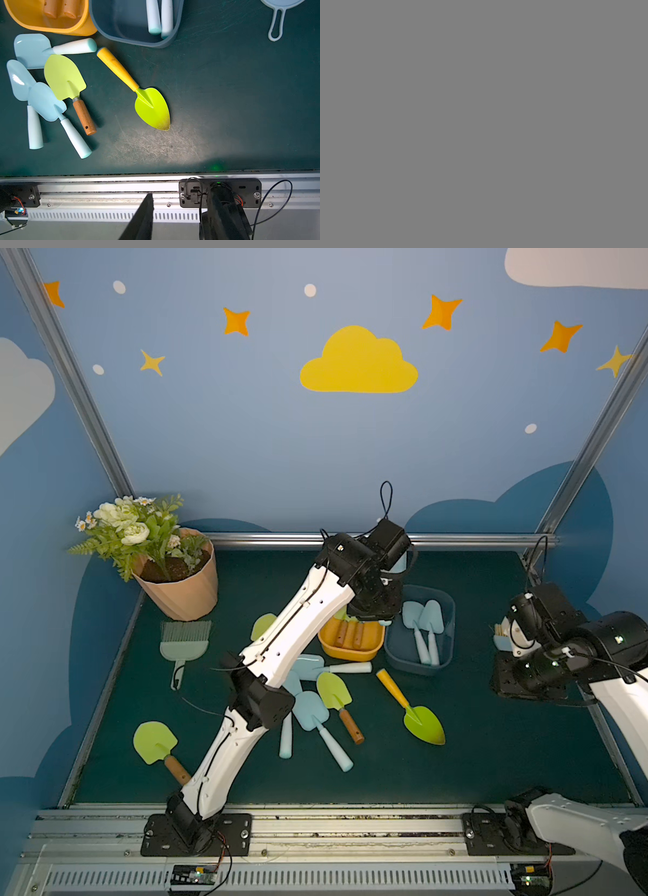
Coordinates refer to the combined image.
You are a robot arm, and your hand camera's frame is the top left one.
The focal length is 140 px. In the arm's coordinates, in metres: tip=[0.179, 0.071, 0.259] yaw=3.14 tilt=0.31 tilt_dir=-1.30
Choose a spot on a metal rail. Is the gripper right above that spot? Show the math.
Metal rail: at (150, 178)
Where the gripper would land: (189, 126)
Gap right in the image ≈ -0.100 m
Gap up in the image ≈ -0.134 m
Image right, in the arm's axes = (cos(yaw), sin(yaw)) = (cos(3.14), sin(3.14)) = (-1.000, 0.002)
Image up, in the arm's axes = (-sin(yaw), cos(yaw)) = (-0.002, -1.000)
Move = gap right × image right + gap up × image up = -0.100 × (-1.000, 0.002) + (-0.134) × (-0.002, -1.000) = (0.100, 0.134) m
Target = tip + move = (0.179, 0.071) + (0.100, 0.134) = (0.279, 0.205) m
Distance to move = √(0.100² + 0.134²) = 0.167 m
Lined up (within 0.02 m)? 0.167 ≥ 0.02, so no
